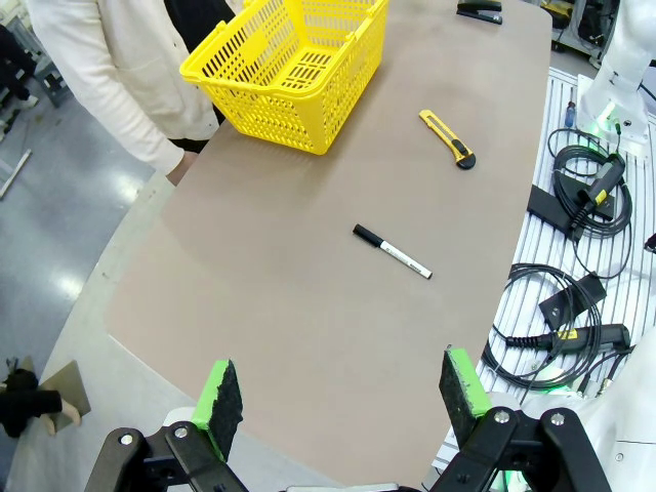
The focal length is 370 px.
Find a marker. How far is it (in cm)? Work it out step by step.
Pixel: (361, 231)
Endpoints: (354, 227), (431, 276)
Apparent size = √((431 - 354)² + (276 - 227)²) = 91 px
Actual size ≈ 13.7 cm
Distance = focal length × actual size / apparent size = 370 × 13.7 / 91 = 55.7 cm
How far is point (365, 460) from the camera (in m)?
0.438
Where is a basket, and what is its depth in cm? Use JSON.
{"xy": [288, 69], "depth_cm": 73.1}
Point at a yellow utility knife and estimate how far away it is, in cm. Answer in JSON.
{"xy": [465, 159], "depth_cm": 57.9}
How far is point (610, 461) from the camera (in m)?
0.303
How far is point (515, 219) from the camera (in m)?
0.537
